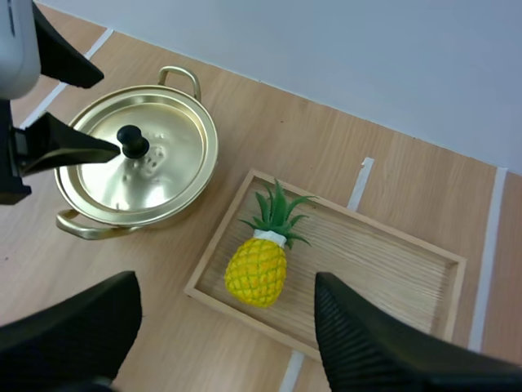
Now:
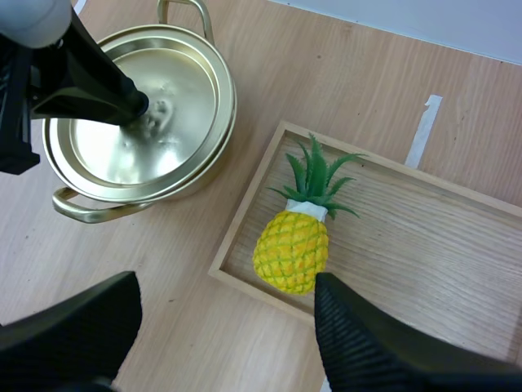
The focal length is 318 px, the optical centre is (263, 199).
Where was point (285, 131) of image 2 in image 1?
[254, 176]
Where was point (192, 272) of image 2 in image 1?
[168, 292]
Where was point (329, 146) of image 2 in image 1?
[289, 191]
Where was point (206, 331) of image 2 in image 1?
[177, 345]
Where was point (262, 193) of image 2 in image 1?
[232, 225]
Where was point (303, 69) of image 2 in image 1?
[269, 130]
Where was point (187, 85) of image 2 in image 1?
[178, 135]
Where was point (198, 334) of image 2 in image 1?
[170, 348]
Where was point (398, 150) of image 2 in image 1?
[341, 197]
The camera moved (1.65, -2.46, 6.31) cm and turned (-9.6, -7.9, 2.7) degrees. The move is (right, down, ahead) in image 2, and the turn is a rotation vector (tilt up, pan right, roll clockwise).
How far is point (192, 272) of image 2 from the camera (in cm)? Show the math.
In image 1: (168, 292)
Lens distortion: small
Without the rotation = (168, 292) rotated by (9.6, 7.9, -2.7) degrees = (220, 238)
Disparity in y = 238 - 272 = -34 px
Pixels from centre = 238 - 199 = 39 px
Depth = (focal length × move down - pixels from centre × move ahead) / disparity = (318 × (-2.46) - 39 × 6.31) / (-34) = (-782.28 - 246.09) / (-34) = -1028.37 / (-34) = 30.2 cm
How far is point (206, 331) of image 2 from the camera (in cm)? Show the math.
In image 1: (177, 345)
Lens distortion: small
Without the rotation = (177, 345) rotated by (9.6, 7.9, -2.7) degrees = (231, 284)
Disparity in y = 284 - 331 = -47 px
Pixels from centre = 284 - 199 = 85 px
Depth = (focal length × move down - pixels from centre × move ahead) / disparity = (318 × (-2.46) - 85 × 6.31) / (-47) = (-782.28 - 536.35) / (-47) = -1318.63 / (-47) = 28.1 cm
